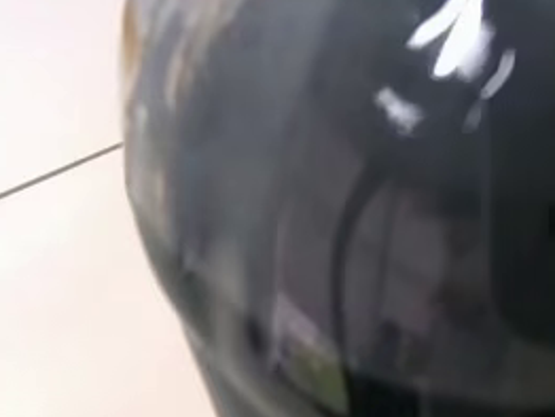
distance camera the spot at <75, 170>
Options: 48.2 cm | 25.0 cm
25.0 cm
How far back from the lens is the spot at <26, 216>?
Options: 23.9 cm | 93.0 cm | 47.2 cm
23.9 cm
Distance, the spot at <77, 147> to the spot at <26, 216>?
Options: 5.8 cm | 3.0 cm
3.0 cm
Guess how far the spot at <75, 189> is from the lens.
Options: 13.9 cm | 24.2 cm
24.2 cm
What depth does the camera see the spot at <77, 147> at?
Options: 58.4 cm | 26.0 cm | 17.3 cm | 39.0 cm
26.0 cm
